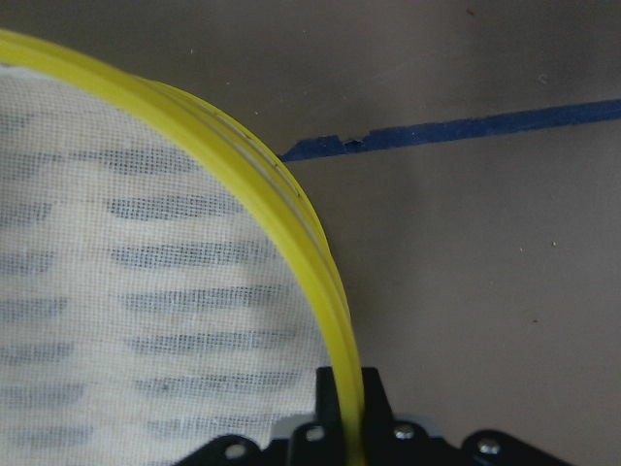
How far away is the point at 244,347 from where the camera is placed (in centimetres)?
15.1

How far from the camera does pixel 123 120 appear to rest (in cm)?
13.4

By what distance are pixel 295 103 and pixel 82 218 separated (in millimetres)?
119

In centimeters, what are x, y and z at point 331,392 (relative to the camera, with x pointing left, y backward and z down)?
(-0.6, -13.6, 4.8)

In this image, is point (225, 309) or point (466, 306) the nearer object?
point (225, 309)

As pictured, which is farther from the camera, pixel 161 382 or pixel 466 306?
pixel 466 306

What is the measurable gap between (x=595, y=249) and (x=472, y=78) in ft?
0.372

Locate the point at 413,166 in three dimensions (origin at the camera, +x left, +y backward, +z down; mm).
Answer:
(-52, -230, -34)

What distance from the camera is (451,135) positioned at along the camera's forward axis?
0.748 ft

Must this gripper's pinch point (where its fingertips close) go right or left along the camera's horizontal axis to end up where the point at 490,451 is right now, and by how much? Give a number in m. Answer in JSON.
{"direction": "right", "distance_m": 0.029}

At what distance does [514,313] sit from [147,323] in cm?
19.1

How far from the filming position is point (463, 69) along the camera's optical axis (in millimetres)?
223

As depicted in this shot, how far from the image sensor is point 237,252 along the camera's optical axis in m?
0.144

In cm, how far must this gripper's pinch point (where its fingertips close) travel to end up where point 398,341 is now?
9.3

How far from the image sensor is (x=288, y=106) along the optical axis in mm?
223

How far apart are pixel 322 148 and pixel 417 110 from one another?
0.051 m

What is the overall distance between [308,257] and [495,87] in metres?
0.162

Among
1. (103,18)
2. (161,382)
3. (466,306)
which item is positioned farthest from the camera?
(466,306)

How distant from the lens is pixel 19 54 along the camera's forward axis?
0.105 m

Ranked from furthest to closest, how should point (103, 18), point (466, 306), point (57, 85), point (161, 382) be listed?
point (466, 306) → point (103, 18) → point (161, 382) → point (57, 85)

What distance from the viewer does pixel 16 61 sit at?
105 millimetres

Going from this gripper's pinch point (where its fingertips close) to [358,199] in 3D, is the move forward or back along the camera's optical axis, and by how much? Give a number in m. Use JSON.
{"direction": "forward", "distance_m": 0.072}

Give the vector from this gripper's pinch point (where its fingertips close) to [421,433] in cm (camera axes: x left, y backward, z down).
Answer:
(-1.5, 4.7, -0.8)

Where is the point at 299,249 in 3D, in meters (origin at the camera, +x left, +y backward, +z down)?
(0.003, -0.116, 0.004)

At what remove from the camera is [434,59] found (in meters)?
0.222

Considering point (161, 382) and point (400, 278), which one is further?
point (400, 278)

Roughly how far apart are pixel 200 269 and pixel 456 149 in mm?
148
